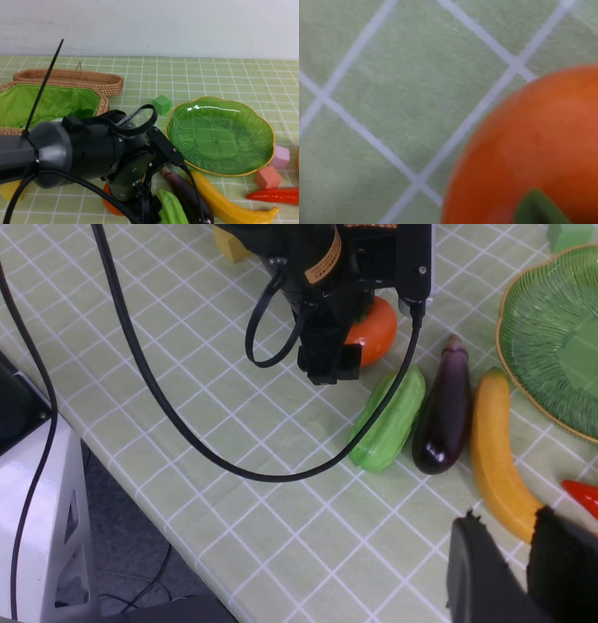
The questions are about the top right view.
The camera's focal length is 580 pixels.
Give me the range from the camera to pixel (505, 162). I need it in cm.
That's 11.3 cm.

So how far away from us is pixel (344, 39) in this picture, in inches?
I'd say 7.1 in.

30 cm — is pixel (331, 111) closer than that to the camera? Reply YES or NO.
YES

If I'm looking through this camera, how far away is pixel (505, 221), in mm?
112 mm.

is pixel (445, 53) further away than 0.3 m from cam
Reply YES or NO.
NO

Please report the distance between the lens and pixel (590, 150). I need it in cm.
10.2 cm or so.

